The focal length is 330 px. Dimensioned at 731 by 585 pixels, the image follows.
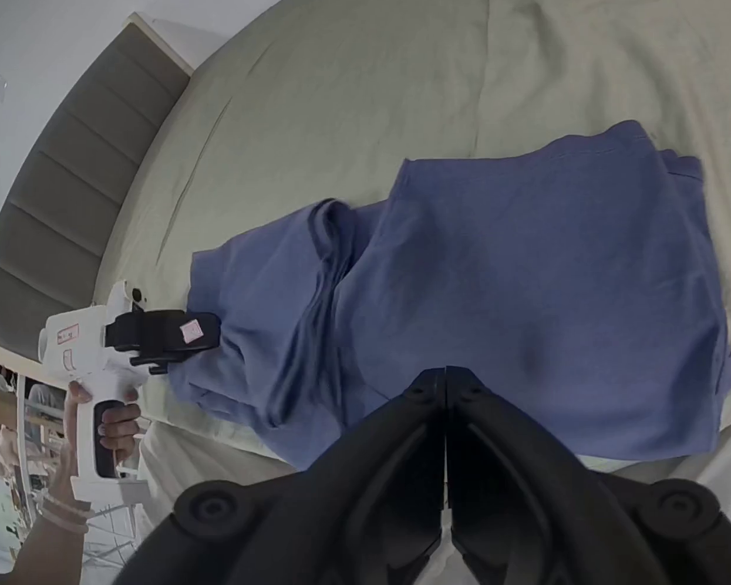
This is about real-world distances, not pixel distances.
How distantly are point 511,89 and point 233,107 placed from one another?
1.655 ft

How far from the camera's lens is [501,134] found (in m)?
0.211

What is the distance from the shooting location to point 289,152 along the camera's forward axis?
0.353m

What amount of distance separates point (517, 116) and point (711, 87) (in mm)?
169

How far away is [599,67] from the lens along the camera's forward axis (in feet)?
0.574

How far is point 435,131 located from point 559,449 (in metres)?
0.250

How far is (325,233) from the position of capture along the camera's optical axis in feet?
0.749

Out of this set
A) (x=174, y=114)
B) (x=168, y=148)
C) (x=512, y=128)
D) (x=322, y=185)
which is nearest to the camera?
(x=512, y=128)

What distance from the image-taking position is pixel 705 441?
90mm

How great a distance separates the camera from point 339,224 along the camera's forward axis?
0.788 feet

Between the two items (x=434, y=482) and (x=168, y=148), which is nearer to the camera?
(x=434, y=482)

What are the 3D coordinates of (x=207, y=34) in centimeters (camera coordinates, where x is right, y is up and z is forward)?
(-66.2, 90.1, 92.3)

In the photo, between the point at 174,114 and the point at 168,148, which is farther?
the point at 174,114

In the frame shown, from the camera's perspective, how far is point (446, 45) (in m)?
0.276

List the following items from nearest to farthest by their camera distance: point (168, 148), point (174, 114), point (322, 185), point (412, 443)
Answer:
point (412, 443)
point (322, 185)
point (168, 148)
point (174, 114)

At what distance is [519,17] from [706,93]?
0.208m

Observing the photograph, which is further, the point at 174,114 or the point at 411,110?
the point at 174,114

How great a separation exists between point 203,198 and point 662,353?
1.734 ft

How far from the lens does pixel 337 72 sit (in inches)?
14.48

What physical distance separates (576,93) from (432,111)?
0.408 ft

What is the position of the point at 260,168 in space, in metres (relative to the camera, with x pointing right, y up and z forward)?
(-0.133, 0.143, 0.378)

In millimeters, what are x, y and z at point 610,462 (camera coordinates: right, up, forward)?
(119, -97, 129)

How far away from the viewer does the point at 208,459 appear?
0.346 m
